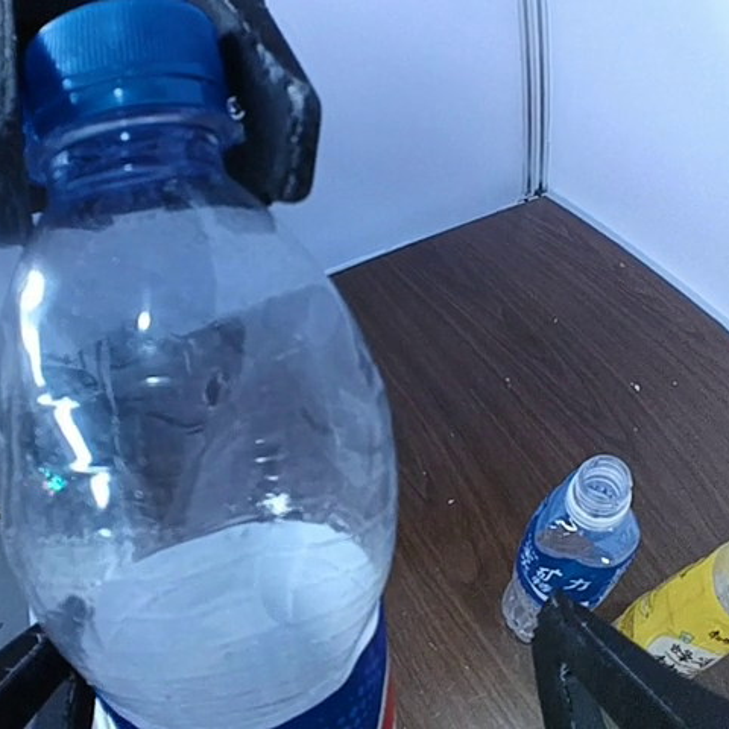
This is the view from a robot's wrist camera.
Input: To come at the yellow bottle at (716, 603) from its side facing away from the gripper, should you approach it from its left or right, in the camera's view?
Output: right
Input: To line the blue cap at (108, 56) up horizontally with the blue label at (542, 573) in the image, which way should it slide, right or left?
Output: right
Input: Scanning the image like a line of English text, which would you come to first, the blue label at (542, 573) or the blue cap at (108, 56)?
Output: the blue cap
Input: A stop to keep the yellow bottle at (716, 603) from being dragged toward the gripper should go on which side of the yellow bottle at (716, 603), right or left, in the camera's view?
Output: left
